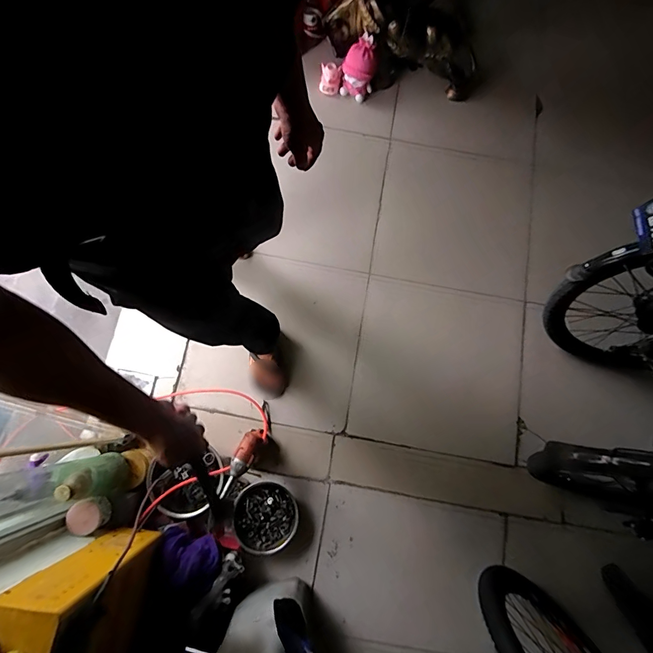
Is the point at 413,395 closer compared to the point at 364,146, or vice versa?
the point at 413,395

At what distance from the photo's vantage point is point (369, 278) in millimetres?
1477

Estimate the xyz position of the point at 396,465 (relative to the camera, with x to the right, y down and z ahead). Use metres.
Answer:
(0.236, 0.467, 1.309)

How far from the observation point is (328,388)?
137.3 centimetres

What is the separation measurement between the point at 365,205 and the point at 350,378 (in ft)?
2.223

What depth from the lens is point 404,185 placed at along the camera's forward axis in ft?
5.081

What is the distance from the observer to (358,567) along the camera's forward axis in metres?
1.229

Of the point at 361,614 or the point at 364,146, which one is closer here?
the point at 361,614

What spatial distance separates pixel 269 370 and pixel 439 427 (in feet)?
2.062

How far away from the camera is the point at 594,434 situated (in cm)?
131.5

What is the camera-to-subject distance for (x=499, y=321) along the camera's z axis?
4.739 ft

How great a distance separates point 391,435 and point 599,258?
80.9 centimetres

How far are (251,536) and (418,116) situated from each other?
1657mm

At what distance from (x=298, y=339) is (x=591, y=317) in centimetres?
95.4

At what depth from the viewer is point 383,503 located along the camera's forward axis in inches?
50.32

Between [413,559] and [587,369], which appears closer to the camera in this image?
[413,559]

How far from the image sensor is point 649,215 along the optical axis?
0.912 m

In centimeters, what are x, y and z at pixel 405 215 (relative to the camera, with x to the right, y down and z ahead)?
(31.3, -43.9, 154.1)

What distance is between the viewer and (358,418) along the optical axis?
1353mm

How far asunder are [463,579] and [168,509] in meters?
0.918

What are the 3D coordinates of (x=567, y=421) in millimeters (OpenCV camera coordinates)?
(830, 328, 1340)
